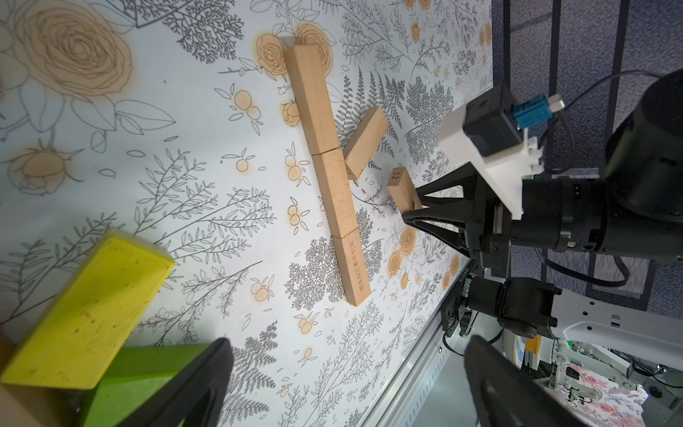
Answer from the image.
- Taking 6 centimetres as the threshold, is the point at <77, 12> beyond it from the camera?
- yes
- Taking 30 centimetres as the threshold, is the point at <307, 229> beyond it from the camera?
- no
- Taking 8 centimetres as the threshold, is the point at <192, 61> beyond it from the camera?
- yes
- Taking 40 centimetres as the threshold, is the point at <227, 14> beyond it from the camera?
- no
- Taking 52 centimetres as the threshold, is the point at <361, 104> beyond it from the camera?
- no
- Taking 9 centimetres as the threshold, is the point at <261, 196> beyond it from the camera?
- yes
